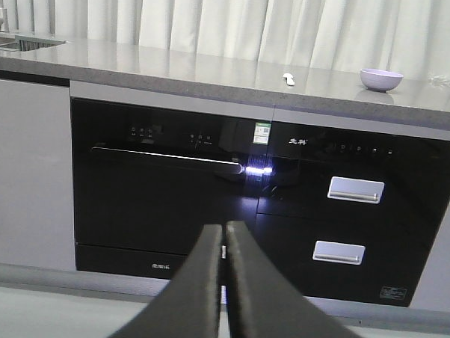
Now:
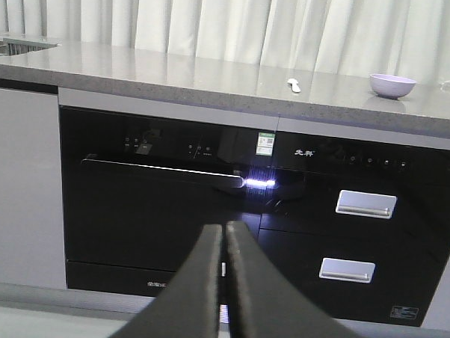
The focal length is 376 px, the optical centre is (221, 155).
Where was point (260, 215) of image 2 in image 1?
[257, 199]
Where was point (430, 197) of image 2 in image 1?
[415, 182]
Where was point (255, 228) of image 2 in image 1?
[252, 212]
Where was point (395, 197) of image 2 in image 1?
[382, 183]
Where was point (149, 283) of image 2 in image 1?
[153, 265]
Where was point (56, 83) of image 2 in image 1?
[68, 76]
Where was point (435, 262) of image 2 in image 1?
[421, 244]
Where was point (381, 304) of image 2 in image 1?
[371, 285]
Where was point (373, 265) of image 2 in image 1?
[363, 247]
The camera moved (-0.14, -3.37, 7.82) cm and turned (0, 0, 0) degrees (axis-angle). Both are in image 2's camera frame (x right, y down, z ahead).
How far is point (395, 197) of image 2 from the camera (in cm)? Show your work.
In image 1: (382, 183)
Lens distortion: small
Without the rotation = (382, 183) rotated by (0, 0, 0) degrees = (382, 183)
Parallax in y = 183 - 197 = -14 px
Pixels from centre = 183 - 155 = 28 px
Depth = (focal length × move down - pixels from centre × move ahead) / parallax = (376 × (-3.37) - 28 × 7.82) / (-14) = (-1267.12 - 218.96) / (-14) = -1486.08 / (-14) = 106.1 cm
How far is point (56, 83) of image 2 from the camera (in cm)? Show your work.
In image 1: (68, 76)
Lens distortion: small
Without the rotation = (68, 76) rotated by (0, 0, 0) degrees = (68, 76)
Parallax in x = 68 - 56 = 12 px
Pixels from centre = 68 - 221 = -153 px
Depth = (focal length × move right - pixels from centre × move ahead) / parallax = (376 × (-0.14) - (-153) × 7.82) / 12 = (-52.64 - (-1196.46)) / 12 = 1143.82 / 12 = 95.3 cm
